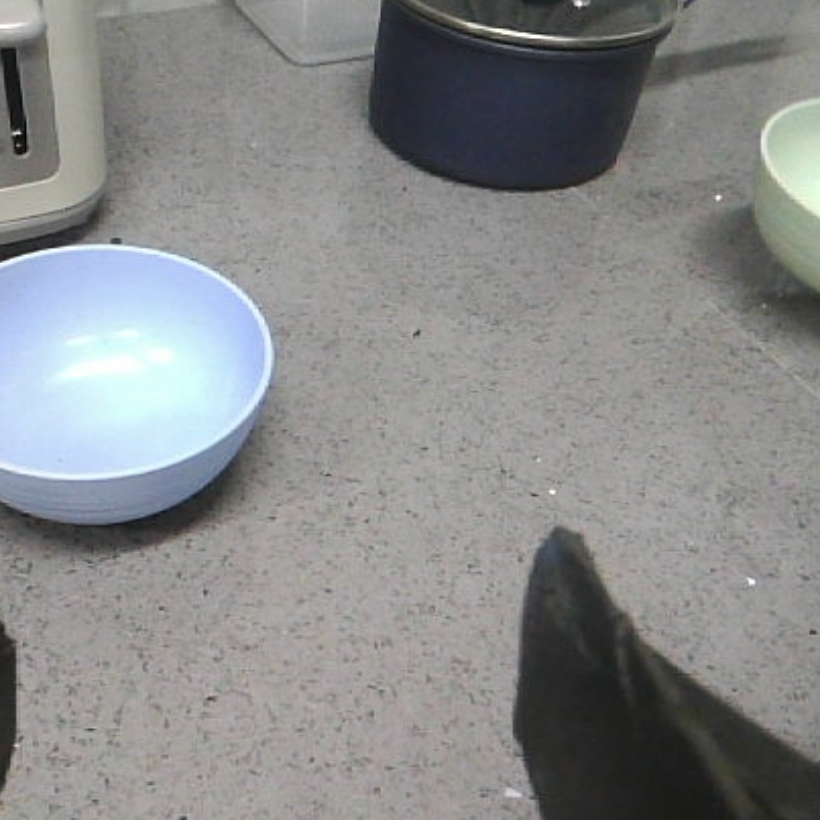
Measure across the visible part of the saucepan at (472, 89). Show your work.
Real size ≈ 15.2 cm
Opposite edges: (371, 89), (641, 89)
Size in the image = 641 - 371 = 270 px
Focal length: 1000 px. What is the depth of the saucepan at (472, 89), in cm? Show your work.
Distance = focal length · real size / size in the image = 1000 · 15.2 / 270 = 56.3 cm
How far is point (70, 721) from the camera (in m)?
0.329
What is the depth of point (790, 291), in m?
0.522
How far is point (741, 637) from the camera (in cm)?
36.7
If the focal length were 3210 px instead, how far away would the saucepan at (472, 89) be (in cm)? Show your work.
Distance = focal length · real size / size in the image = 3210 · 15.2 / 270 = 180.7 cm
